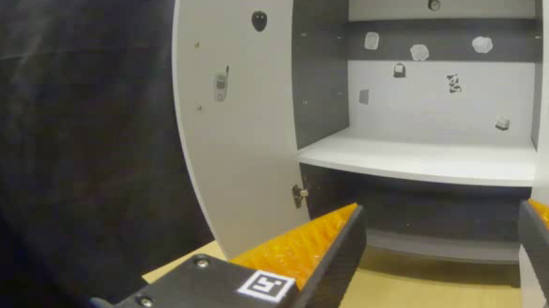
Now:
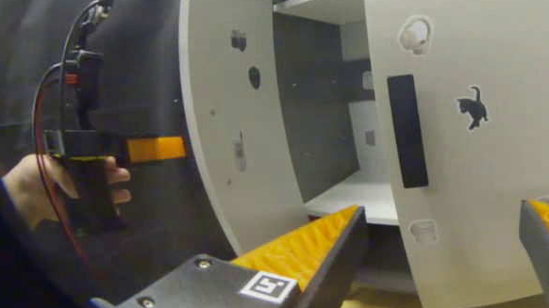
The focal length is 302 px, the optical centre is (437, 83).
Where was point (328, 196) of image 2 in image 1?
[321, 146]
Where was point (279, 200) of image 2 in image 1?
[271, 142]
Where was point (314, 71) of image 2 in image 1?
[323, 26]
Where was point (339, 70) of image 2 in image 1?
[343, 27]
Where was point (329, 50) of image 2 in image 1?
[338, 8]
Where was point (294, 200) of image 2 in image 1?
[288, 145]
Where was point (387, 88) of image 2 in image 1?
moved
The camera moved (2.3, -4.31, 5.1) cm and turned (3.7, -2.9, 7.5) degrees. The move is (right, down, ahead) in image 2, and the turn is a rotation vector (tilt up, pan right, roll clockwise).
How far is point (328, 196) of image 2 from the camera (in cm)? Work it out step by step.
Match in image 1: (321, 146)
Lens distortion: too large to triangulate
Estimated depth ≈ 58.5 cm
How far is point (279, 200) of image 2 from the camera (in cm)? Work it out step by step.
Match in image 1: (271, 142)
Lens distortion: too large to triangulate
Estimated depth ≈ 44.8 cm
